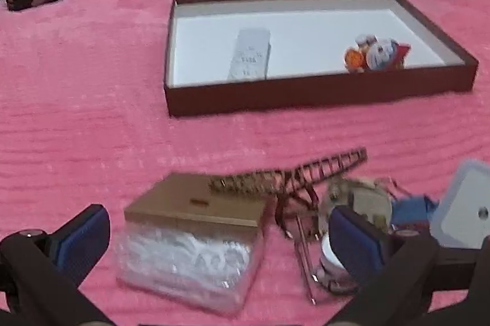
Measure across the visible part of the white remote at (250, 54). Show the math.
Physical size ~ 4.1 cm
Opposite edges: (234, 52), (269, 57)
Apparent size = sqrt((269 - 234)**2 + (57 - 52)**2) = 35 px
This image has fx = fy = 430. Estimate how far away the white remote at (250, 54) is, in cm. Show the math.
Distance from the camera = focal length * physical size / apparent size = 430 * 4.1 / 35 = 50.4 cm
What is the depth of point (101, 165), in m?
0.353
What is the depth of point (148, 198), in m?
0.274
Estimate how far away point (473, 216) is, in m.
0.241
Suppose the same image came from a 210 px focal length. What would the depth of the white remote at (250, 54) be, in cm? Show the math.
Distance from the camera = focal length * physical size / apparent size = 210 * 4.1 / 35 = 24.6 cm
